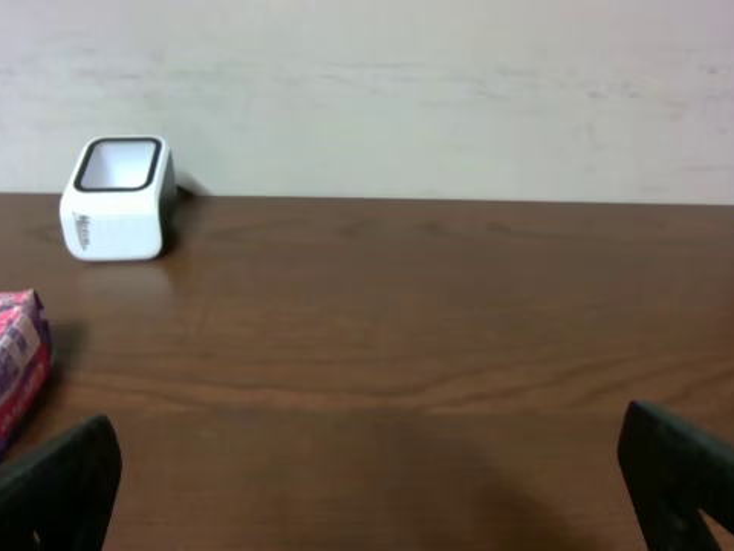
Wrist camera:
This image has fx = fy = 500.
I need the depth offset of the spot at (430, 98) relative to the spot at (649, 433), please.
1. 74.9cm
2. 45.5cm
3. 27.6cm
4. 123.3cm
2
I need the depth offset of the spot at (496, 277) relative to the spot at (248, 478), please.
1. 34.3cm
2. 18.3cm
2
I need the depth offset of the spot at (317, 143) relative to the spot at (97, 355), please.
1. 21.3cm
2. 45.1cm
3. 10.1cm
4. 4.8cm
1
